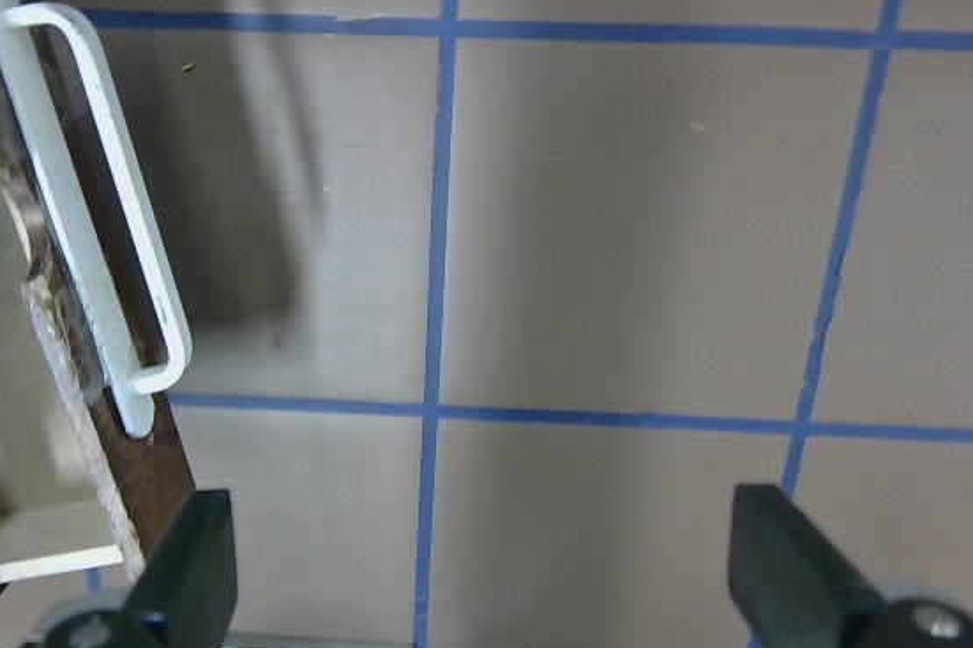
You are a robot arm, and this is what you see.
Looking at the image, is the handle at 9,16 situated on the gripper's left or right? Left
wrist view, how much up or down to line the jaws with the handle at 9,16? Up 0.112 m
